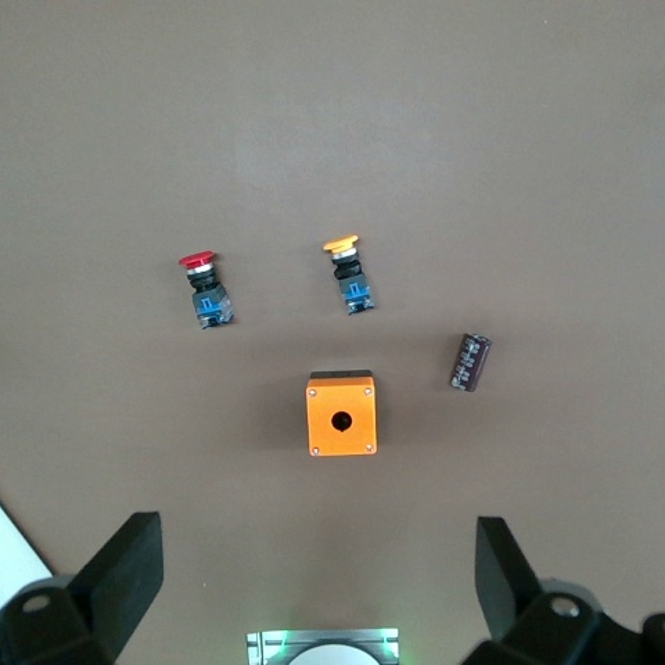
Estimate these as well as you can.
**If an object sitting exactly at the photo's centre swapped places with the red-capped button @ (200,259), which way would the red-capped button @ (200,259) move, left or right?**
right

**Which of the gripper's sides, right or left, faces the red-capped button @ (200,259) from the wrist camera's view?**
left

